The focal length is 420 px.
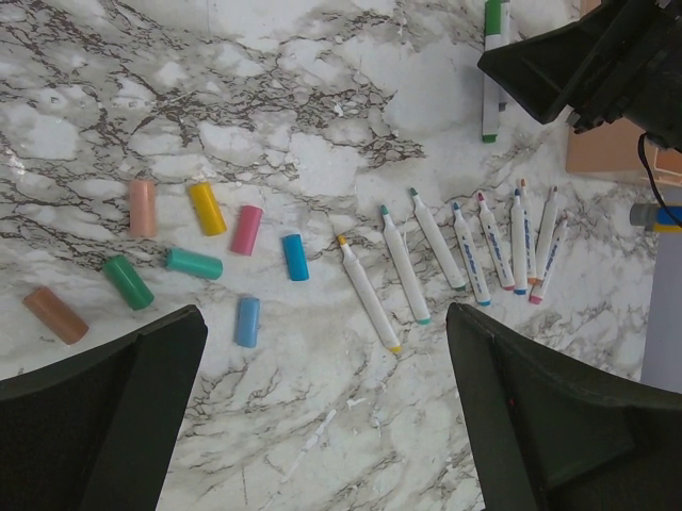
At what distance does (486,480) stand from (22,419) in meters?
0.107

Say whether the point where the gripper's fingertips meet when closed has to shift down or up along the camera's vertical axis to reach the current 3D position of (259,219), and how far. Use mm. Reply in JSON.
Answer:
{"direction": "up", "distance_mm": 44}

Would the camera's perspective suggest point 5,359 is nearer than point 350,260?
Yes

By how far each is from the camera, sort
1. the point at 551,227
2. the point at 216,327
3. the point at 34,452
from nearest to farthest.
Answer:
the point at 34,452 < the point at 216,327 < the point at 551,227

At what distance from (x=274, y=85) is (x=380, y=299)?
0.578 ft

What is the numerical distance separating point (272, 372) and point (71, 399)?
0.217 metres

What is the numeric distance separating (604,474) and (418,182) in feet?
0.980

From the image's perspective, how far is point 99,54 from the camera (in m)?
0.207

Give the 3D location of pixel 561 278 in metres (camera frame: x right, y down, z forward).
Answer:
(0.262, 0.021, 0.503)

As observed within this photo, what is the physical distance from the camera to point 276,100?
265 millimetres

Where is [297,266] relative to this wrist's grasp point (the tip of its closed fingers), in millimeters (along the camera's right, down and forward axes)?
(-24, -15, 130)

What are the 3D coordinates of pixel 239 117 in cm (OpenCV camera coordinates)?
(-6.4, -8.7, 25.2)

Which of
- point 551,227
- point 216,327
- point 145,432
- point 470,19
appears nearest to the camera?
point 145,432

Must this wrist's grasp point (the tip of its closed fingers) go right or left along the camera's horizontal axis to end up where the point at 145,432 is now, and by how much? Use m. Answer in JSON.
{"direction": "left", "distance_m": 0.043}

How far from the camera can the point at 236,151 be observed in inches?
9.99

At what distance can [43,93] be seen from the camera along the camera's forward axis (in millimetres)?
196

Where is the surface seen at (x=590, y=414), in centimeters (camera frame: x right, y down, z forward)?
(3.9, 2.4, 6.5)

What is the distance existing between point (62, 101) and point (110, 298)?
0.101 m

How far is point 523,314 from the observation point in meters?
0.465

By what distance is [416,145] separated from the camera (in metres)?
0.339

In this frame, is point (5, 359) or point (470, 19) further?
point (470, 19)

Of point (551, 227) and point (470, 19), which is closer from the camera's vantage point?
point (470, 19)

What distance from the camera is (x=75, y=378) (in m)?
0.081

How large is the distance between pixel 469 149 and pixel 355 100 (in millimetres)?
132

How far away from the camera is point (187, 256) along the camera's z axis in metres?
0.237

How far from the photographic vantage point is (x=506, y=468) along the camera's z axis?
0.323 feet

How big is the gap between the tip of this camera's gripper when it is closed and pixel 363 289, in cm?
16.7
